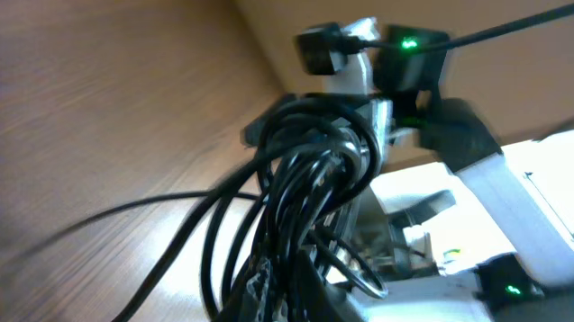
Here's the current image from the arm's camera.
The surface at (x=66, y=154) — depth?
350 mm.
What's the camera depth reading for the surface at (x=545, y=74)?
727 mm.
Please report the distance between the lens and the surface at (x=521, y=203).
316 mm.
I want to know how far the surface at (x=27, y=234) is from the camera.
299 mm.
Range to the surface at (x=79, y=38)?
406 mm.
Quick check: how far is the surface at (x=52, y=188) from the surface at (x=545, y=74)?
1030 mm.
